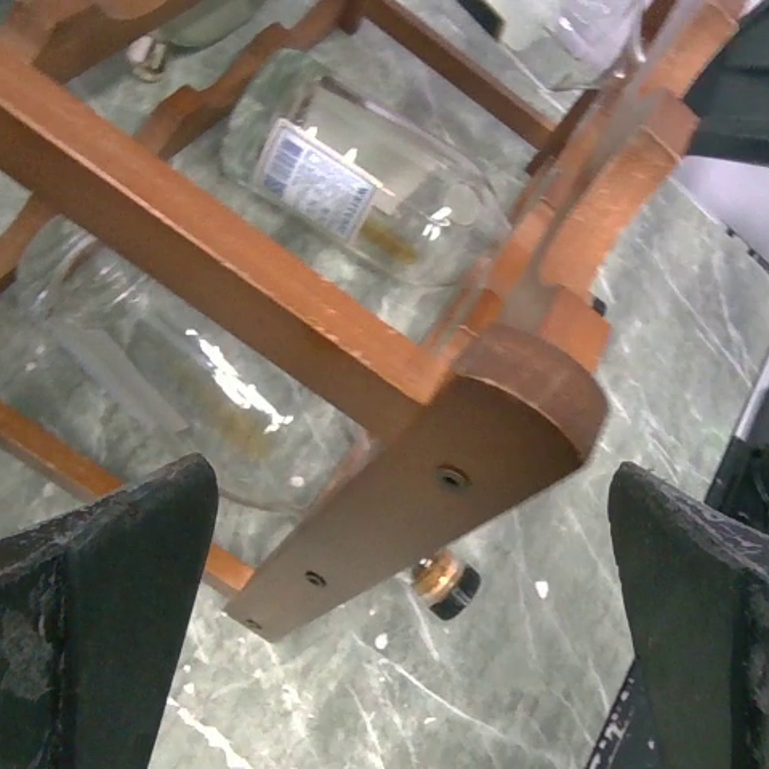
> The gripper needs to line up with the end post at <450, 465>; what side-to-side move does that take, in mm? Use a full sentence.
For the fingers to line up with the end post at <450, 465>, the hand should shift 9 mm right.
